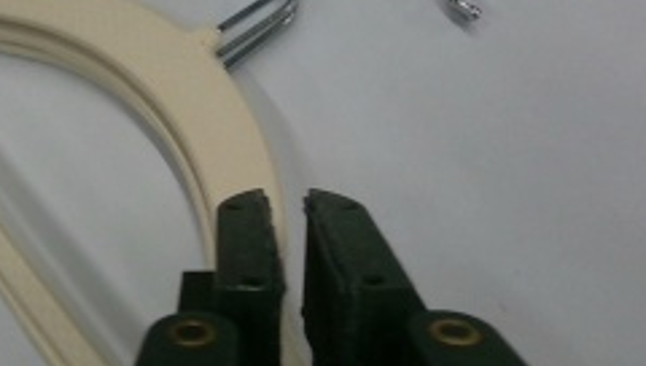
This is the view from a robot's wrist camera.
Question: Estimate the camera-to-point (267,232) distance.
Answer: It's 90mm away.

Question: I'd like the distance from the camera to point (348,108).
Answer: It's about 156mm away.

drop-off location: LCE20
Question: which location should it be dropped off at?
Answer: LCE20

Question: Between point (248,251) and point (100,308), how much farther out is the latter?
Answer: I'd say 45mm.

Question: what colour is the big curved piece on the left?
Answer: cream or beige

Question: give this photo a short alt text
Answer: gripper jaws over a curved piece on a pale surface

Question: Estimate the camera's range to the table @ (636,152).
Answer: Around 156mm.

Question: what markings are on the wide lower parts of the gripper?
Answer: each side has a round hole with a brass-coloured ring around it.

